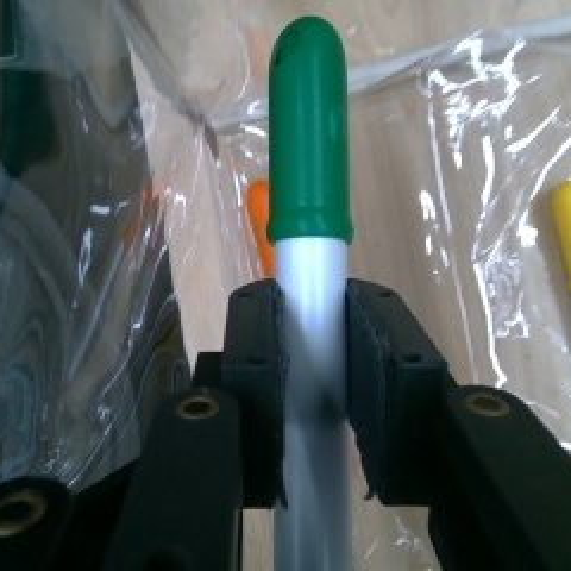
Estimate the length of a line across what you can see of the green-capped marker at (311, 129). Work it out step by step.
True span: about 1.8 cm
Opposite edges: (270, 129), (346, 129)
Span in pixels = 346 - 270 = 76 px
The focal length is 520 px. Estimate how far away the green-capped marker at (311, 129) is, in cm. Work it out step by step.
Distance = focal length * true span / span in pixels = 520 * 1.8 / 76 = 12.3 cm
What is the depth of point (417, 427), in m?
0.077
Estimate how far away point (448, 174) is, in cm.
23.0
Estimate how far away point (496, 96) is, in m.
0.229
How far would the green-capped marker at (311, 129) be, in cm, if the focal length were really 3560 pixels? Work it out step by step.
Distance = focal length * true span / span in pixels = 3560 * 1.8 / 76 = 84.3 cm
